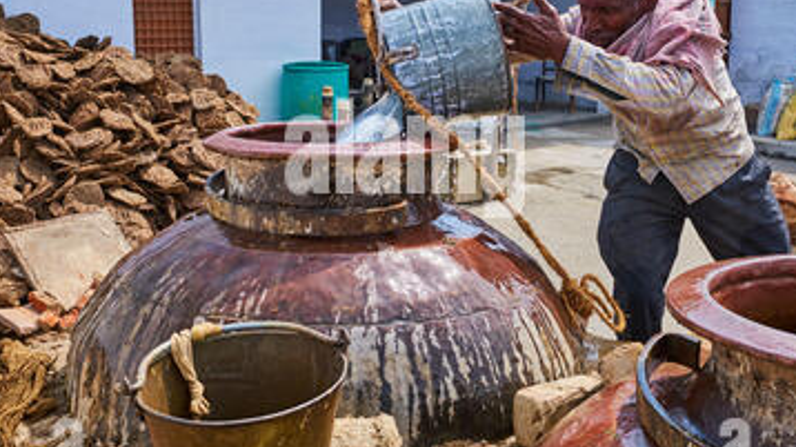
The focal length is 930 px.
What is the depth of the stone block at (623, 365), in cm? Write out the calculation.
Edge pixels: (641, 344), (605, 383)
Actual size ≈ 16.3 cm
Apparent size = √((641 − 605)² + (383 − 344)²) = 53 px
Depth = focal length × actual size ÷ apparent size = 930 × 16.3 ÷ 53 = 286.0 cm
